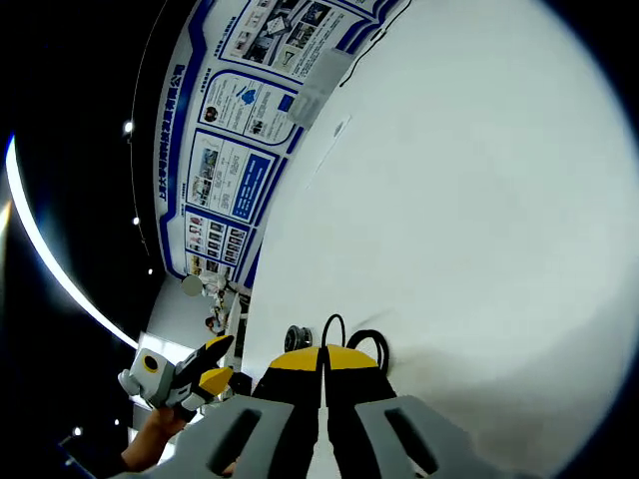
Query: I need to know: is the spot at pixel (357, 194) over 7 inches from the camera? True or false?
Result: True
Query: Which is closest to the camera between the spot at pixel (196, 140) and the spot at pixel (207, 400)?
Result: spot at pixel (207, 400)
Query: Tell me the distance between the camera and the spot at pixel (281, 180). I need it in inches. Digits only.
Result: 95.5
